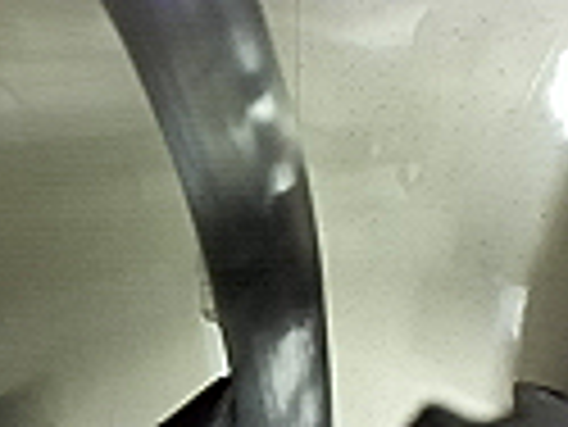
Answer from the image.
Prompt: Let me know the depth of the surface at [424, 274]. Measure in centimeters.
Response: about 77.2 cm

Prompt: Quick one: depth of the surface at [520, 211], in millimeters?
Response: about 663 mm

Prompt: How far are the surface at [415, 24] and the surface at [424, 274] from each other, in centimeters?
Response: about 44.8 cm

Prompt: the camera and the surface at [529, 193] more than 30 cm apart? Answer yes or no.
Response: yes

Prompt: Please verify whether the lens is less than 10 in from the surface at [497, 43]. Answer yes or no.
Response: no

